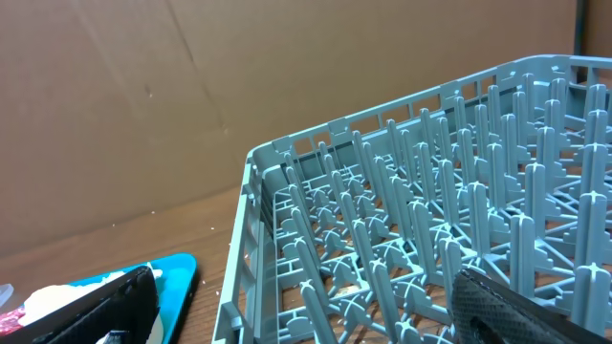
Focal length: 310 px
> Hey, is the dish rack located at 427,190 within 70 cm of your fingertips right now?
Options: No | Yes
Yes
